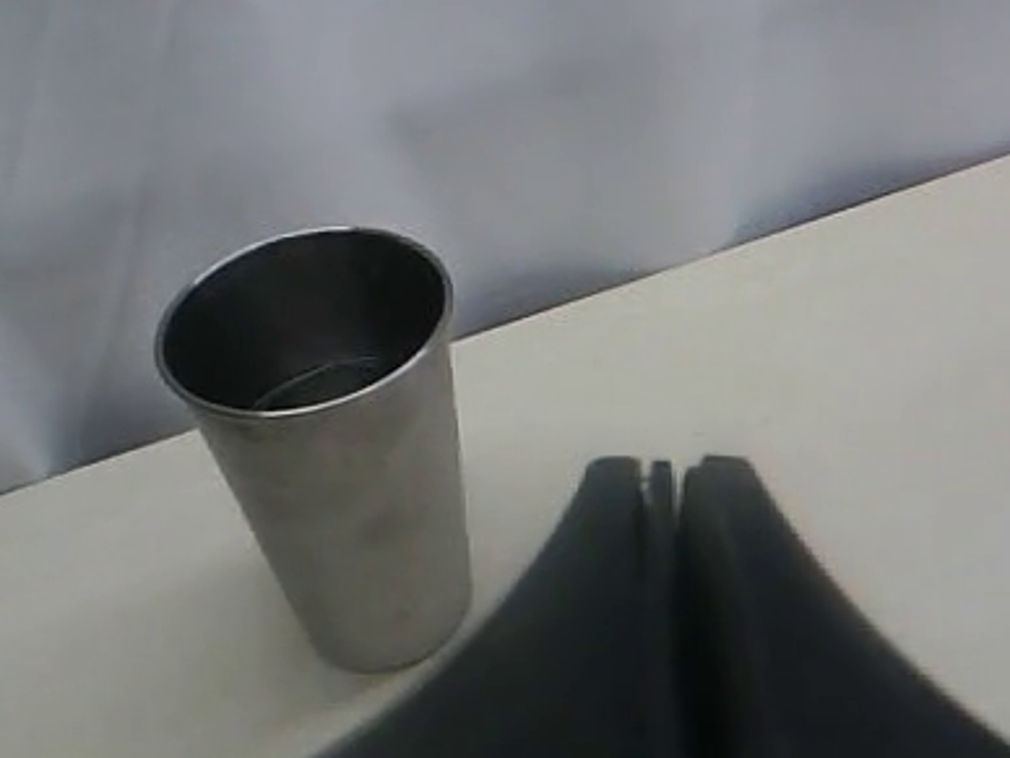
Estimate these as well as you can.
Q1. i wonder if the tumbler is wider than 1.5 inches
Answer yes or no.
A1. yes

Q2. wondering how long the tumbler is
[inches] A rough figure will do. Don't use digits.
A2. six inches

